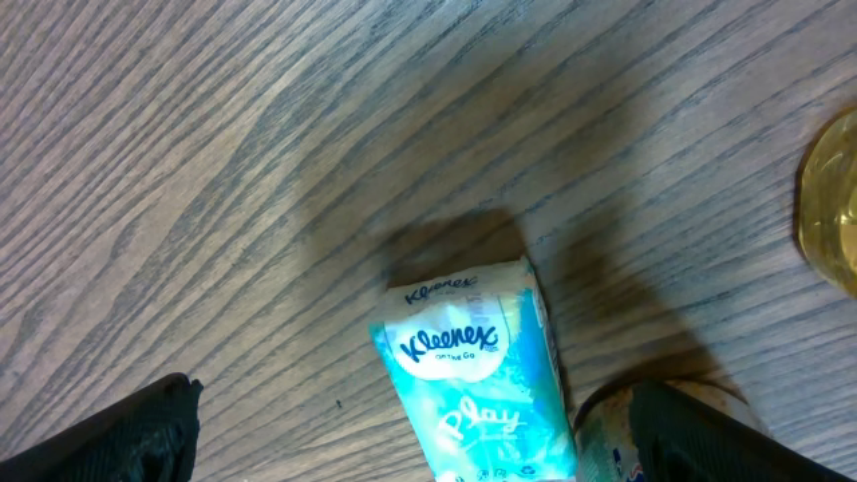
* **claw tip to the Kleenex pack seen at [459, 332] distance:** 1.4 inches
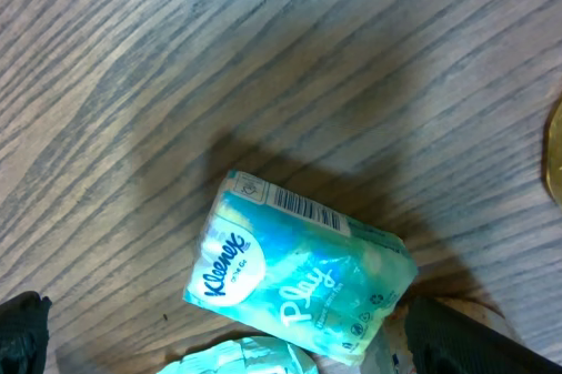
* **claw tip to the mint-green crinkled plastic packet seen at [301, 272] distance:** 1.6 inches
